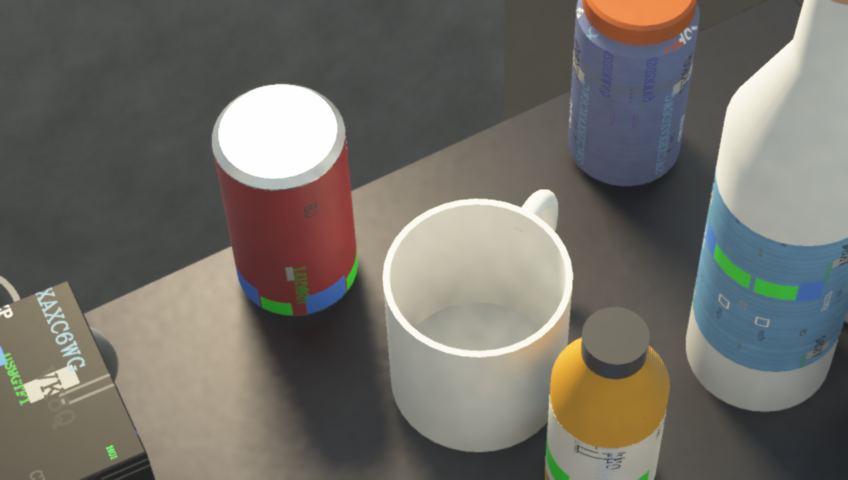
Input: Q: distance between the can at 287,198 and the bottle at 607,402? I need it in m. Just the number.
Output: 0.188
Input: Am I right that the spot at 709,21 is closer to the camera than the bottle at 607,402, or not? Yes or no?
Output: No.
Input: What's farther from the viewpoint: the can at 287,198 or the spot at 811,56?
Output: can at 287,198
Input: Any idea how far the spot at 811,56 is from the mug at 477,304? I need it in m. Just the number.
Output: 0.283
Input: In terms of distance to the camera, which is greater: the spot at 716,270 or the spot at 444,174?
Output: spot at 444,174
